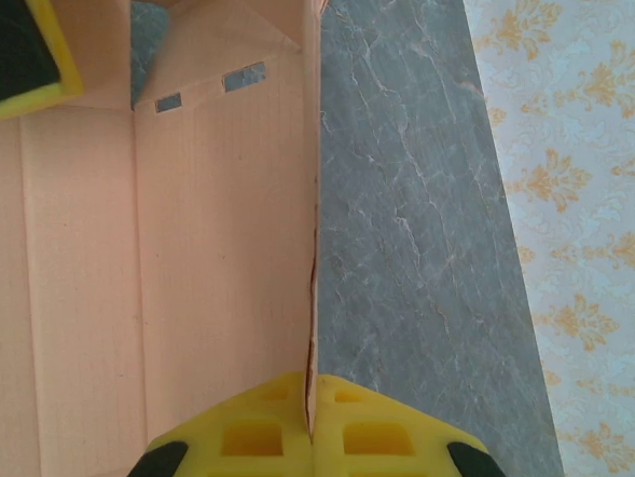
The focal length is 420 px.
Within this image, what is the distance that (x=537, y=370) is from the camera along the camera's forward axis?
1.396ft

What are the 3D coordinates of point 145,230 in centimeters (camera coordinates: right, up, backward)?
(-7.0, 0.3, -17.1)

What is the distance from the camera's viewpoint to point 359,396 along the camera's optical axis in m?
0.080

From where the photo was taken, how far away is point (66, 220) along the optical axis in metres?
0.159

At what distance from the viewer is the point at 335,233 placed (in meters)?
0.264

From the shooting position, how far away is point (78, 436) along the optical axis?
16.6 centimetres

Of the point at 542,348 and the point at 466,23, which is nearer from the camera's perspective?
the point at 466,23

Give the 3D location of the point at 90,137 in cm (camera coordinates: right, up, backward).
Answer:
(-8.8, 3.9, -16.1)

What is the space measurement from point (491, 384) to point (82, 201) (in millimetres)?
350

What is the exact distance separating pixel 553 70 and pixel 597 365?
0.286 m

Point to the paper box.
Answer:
[216, 251]

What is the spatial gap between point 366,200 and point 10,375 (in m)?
0.209

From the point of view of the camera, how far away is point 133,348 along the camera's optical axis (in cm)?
17.4

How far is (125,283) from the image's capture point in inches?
6.78

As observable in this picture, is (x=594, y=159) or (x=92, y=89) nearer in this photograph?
(x=92, y=89)

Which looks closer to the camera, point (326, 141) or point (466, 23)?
point (326, 141)

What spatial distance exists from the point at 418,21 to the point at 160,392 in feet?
1.046

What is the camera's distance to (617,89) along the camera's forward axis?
0.336 metres
